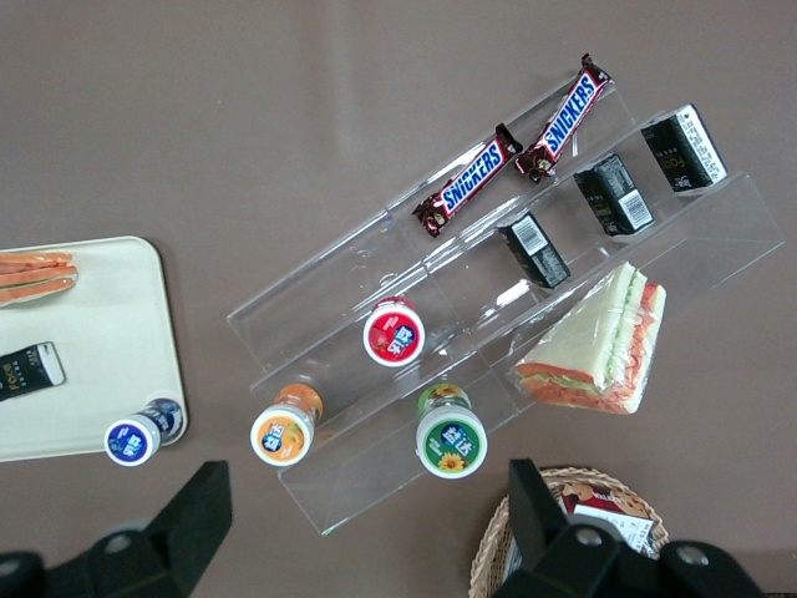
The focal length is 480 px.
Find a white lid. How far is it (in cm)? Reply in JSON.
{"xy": [446, 414], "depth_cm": 37.4}
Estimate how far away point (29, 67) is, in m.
0.562
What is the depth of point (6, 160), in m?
0.576
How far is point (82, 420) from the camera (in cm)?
61.5
